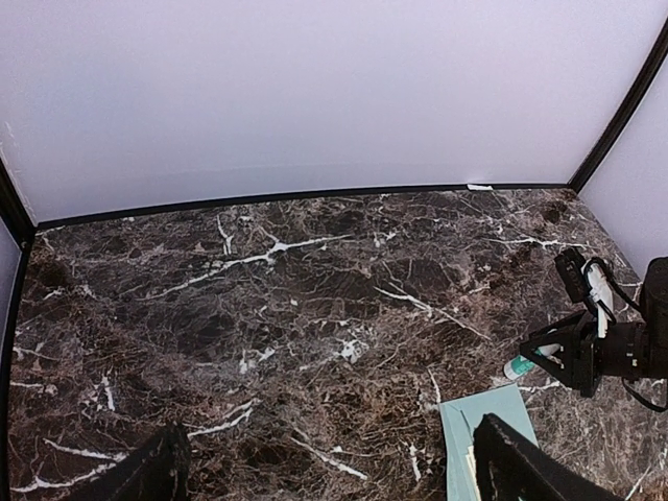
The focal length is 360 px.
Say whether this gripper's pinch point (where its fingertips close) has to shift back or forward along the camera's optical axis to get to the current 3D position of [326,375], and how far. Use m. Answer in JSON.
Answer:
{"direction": "forward", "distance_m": 0.271}

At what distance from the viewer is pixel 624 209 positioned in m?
0.663

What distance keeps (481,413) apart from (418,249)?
0.244m

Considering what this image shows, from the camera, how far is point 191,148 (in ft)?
1.441

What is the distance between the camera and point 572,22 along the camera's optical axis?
416mm

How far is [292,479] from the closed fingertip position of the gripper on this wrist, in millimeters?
253

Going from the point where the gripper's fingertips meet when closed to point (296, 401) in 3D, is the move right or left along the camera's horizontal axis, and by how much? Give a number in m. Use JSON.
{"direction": "left", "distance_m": 0.031}

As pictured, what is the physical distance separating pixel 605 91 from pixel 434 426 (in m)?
0.762

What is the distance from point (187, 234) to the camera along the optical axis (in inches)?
17.64

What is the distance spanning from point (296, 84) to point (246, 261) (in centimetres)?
23.1

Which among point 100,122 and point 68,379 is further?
point 100,122

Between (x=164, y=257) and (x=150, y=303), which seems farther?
(x=164, y=257)

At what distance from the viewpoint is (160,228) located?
44.5 cm

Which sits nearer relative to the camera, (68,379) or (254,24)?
(68,379)

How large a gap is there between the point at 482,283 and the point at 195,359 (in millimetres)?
395

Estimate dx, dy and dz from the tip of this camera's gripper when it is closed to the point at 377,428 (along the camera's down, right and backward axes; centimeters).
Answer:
(12.6, 5.1, -24.1)

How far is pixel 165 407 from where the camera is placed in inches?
12.08

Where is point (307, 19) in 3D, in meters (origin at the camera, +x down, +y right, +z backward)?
(-0.267, -0.021, -0.352)

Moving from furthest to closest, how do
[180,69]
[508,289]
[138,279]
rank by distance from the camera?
[508,289] → [138,279] → [180,69]

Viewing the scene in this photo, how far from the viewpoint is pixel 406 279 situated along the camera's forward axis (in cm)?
46.5

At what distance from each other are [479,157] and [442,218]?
172 mm

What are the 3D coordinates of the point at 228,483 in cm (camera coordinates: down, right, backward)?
(21.2, -8.9, -27.3)

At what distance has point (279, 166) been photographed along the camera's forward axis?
0.510m

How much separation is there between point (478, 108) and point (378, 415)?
0.490 metres

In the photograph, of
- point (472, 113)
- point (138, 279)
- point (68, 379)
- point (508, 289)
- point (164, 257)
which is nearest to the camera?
point (68, 379)

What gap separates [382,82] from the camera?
448 mm

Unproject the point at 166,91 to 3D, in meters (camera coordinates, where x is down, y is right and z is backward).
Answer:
(-0.190, -0.188, -0.367)
